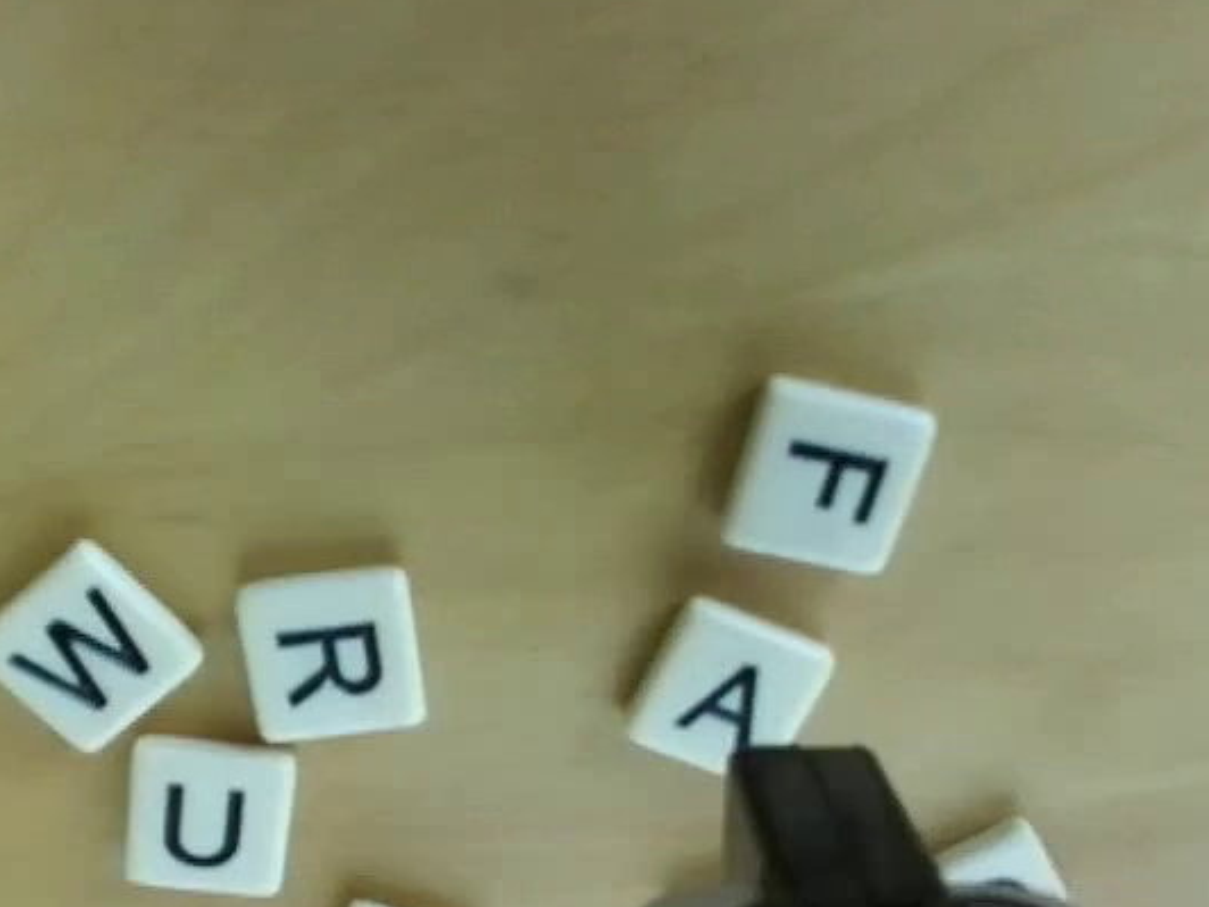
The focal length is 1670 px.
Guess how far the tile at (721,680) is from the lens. It's roughly 19 cm from the lens.
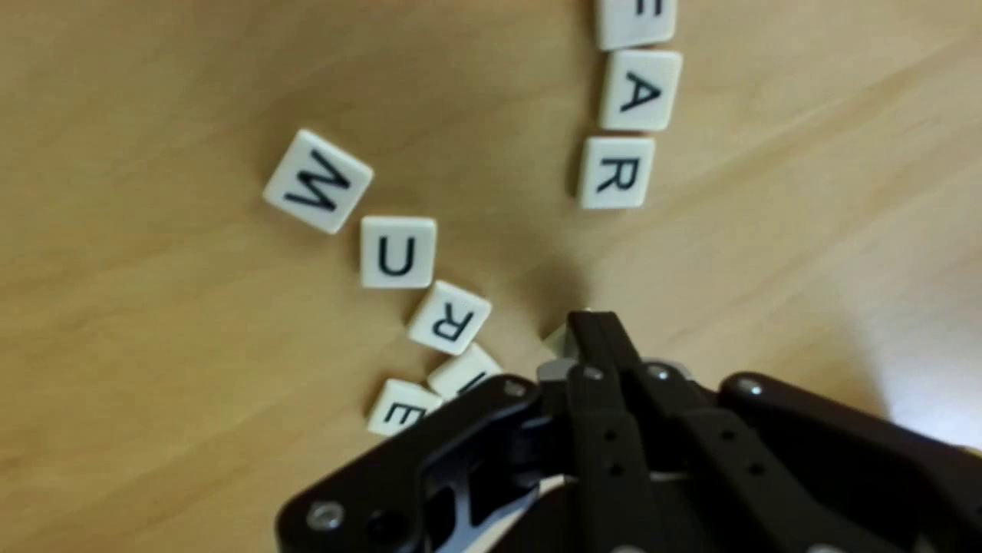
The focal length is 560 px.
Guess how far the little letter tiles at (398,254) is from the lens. It's roughly 14 cm from the lens.
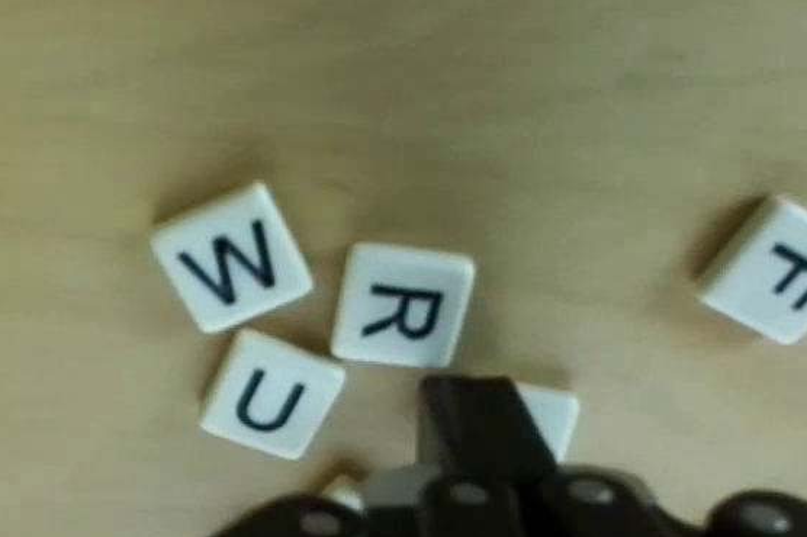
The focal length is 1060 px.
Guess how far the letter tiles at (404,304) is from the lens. It's roughly 16 cm from the lens.
